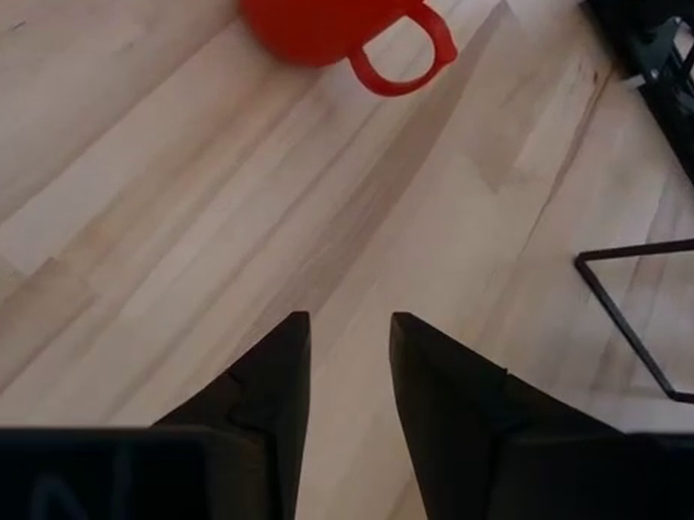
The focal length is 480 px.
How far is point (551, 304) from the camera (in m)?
0.396
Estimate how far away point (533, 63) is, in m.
0.422
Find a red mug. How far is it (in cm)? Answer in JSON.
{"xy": [314, 20], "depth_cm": 24.4}
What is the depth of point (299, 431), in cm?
8.0
